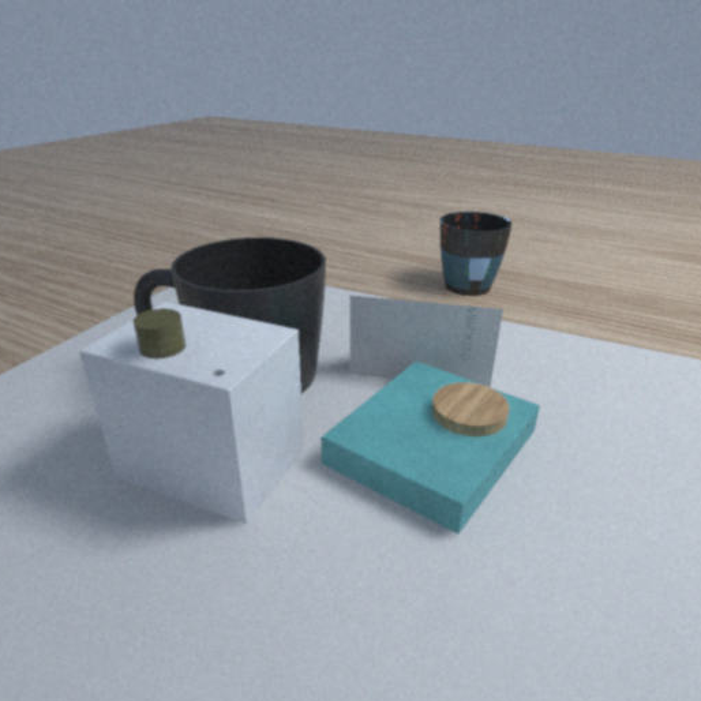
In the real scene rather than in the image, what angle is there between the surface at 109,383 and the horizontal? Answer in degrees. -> 90°
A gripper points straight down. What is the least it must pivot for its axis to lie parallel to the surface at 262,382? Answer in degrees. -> 0°
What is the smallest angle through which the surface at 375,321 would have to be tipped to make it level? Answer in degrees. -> 90°
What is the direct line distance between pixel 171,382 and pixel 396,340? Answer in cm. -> 14.5 centimetres
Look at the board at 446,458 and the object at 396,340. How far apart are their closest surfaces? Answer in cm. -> 0.4 centimetres
